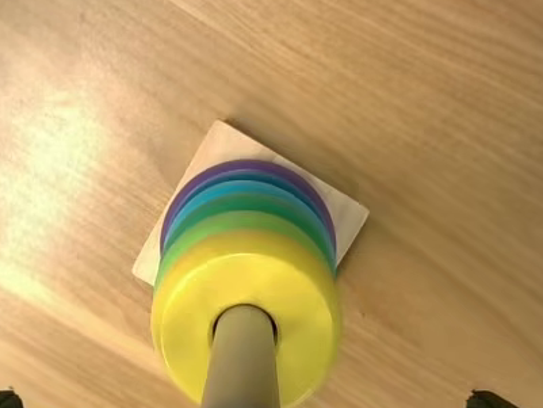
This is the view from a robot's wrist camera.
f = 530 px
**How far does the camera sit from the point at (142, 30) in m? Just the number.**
0.250

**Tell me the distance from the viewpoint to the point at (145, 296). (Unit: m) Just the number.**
0.268

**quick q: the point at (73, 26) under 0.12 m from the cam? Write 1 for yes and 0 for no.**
0

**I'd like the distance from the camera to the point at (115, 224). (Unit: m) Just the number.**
0.262

